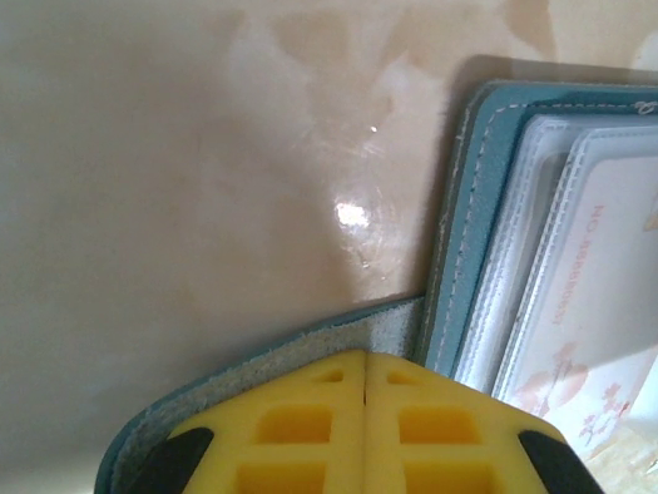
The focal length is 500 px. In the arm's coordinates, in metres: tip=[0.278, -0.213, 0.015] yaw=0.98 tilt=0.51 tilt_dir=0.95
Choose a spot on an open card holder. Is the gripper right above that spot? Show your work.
Open card holder: at (470, 206)
Spot straight below the gripper: (360, 369)
Error right in the image ≈ 0.016 m
Error up in the image ≈ 0.035 m
Image right, in the arm's axes = (cos(yaw), sin(yaw)) = (cos(0.98), sin(0.98)) = (0.557, 0.830)
Image up, in the arm's axes = (-sin(yaw), cos(yaw)) = (-0.830, 0.557)
Move = error right × image right + error up × image up = 0.016 × (0.557, 0.830) + 0.035 × (-0.830, 0.557) = (-0.020, 0.033) m
Target = tip + move = (0.278, -0.213) + (-0.020, 0.033) = (0.258, -0.180) m
Distance to move = √((-0.020)² + 0.033²) = 0.039 m
Lined up (within 0.02 m)? 0.039 ≥ 0.02, so no
